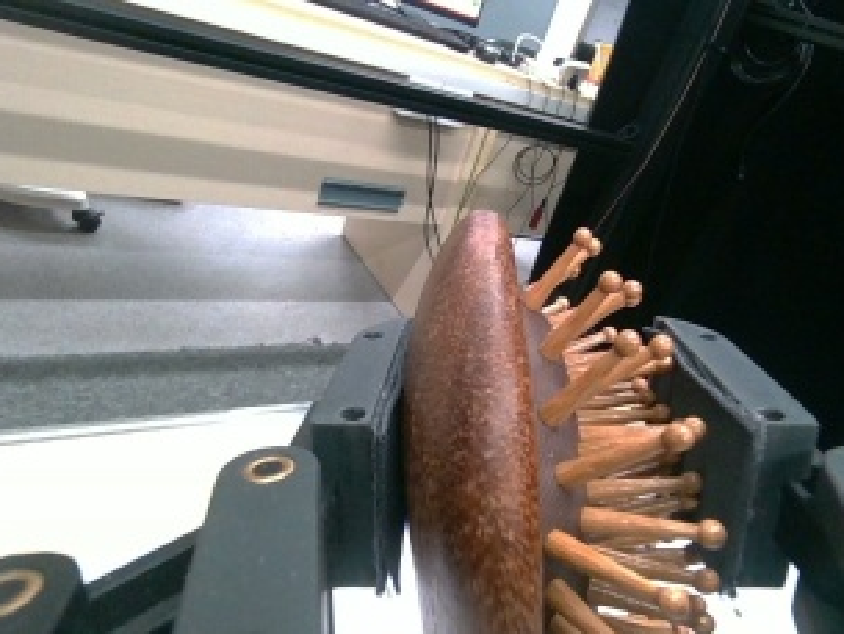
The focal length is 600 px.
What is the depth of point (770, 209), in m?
1.288
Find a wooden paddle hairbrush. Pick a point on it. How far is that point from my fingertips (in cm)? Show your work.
Where the fingertips would meet: pixel (526, 366), depth ≈ 11.2 cm
Wooden paddle hairbrush: pixel (565, 577), depth ≈ 8.4 cm
Forward = object depth − fingertip depth = 8.4 − 11.2 = -2.8 cm
Right of the fingertips ≈ 0.3 cm
Down from the fingertips ≈ 2.8 cm
Straight-line distance = √(forward² + right² + down²) = √((-2.8)² + 0.3² + 2.8²) = 4.0 cm
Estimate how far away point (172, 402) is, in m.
1.170
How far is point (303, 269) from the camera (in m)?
1.760
